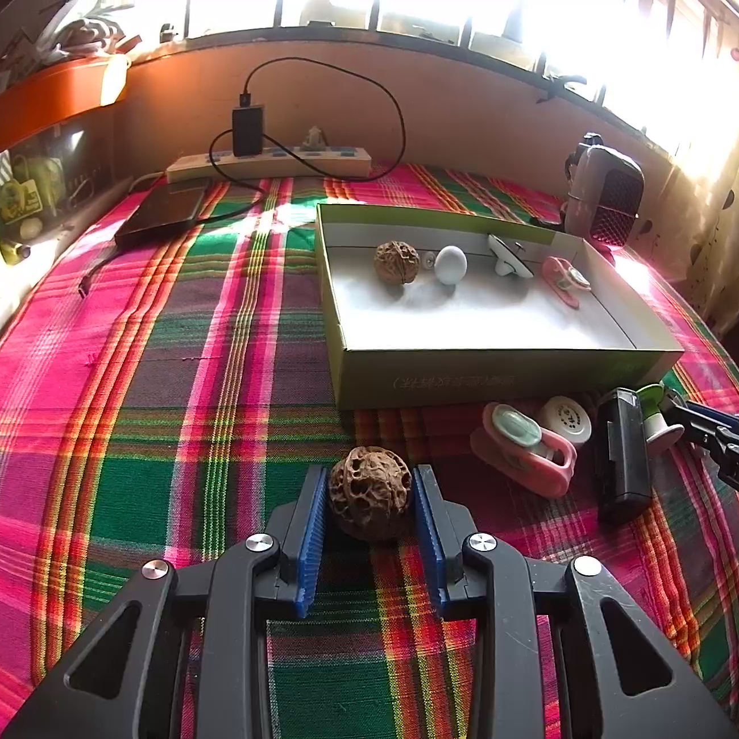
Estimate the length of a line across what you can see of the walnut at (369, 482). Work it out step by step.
Real size ~ 3.2 cm
Opposite edges: (366, 540), (372, 446)
Size in the image = sqrt((372 - 366)**2 + (540 - 446)**2) = 94 px
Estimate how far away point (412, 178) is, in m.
0.407
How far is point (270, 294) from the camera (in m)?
0.201
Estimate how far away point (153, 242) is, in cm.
23.1
